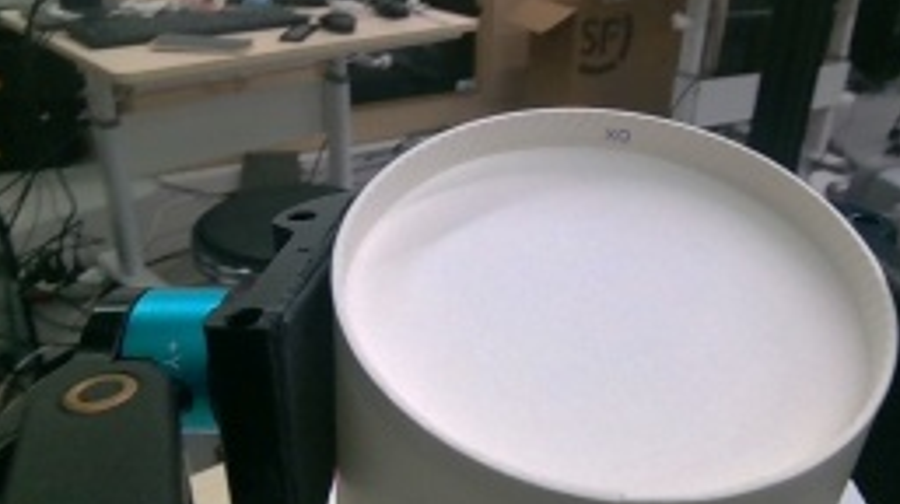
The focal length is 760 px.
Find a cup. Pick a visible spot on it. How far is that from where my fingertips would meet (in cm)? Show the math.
Where the fingertips would meet: pixel (578, 283), depth ≈ 11.2 cm
Cup: pixel (607, 348), depth ≈ 7.9 cm
Forward = object depth - fingertip depth = 7.9 - 11.2 = -3.3 cm
Right of the fingertips ≈ 0.0 cm
Down from the fingertips ≈ 0.5 cm
Distance = sqrt(forward^2 + right^2 + down^2) = sqrt((-3.3)^2 + 0.0^2 + 0.5^2) = 3.3 cm
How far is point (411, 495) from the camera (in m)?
0.072
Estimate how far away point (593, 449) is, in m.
0.069
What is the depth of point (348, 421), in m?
0.078
